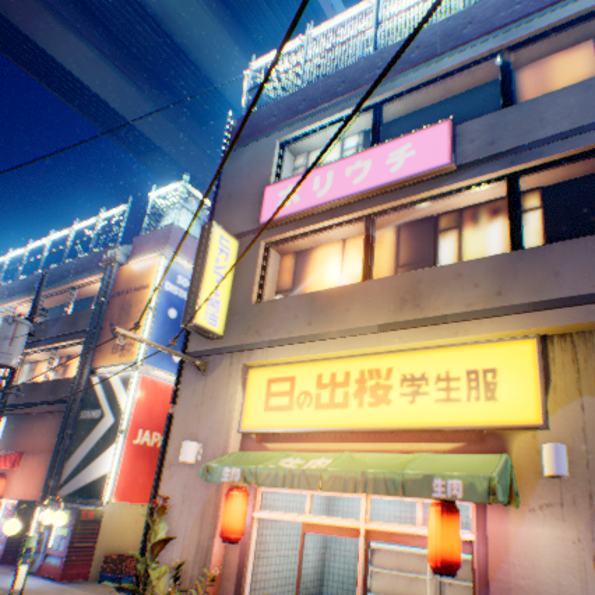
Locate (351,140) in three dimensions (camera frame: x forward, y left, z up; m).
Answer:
(11.41, -1.36, 3.77)

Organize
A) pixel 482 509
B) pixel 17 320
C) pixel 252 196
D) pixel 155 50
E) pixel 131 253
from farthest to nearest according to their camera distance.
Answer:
pixel 155 50 > pixel 131 253 > pixel 17 320 > pixel 252 196 > pixel 482 509

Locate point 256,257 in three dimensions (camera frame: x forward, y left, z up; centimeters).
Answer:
(1064, 92, 86)

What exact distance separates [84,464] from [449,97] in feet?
50.9

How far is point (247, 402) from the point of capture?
9085 mm

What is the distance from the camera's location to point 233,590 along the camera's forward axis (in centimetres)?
760

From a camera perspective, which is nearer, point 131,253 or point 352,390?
point 352,390

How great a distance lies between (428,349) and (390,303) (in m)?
1.14

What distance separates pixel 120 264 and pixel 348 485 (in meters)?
16.0

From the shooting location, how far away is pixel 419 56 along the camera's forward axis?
33.6 feet

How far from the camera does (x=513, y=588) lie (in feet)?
17.3

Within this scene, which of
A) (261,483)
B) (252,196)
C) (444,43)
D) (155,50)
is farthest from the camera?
(155,50)

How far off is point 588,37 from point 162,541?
12360mm

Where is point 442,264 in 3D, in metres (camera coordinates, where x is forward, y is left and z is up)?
(8.42, -2.76, 0.59)

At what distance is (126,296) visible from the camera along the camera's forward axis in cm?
1810

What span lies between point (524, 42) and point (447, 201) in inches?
133

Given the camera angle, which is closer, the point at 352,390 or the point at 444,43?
the point at 352,390

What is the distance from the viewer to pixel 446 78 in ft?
32.0

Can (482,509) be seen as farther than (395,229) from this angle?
No

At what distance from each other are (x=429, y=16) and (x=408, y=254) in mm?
6299

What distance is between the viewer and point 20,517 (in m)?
15.3

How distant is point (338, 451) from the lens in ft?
24.9

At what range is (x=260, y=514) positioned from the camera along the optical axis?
26.2ft
